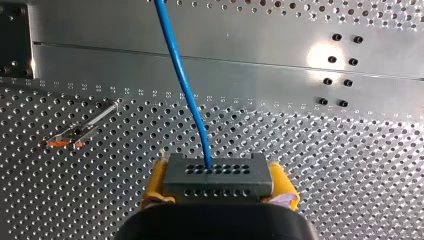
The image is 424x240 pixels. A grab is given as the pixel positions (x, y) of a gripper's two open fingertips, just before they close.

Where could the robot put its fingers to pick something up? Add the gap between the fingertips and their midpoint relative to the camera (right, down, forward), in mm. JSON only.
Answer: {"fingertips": [[74, 118], [77, 148]], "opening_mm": 35, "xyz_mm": [-150, 6, 329]}

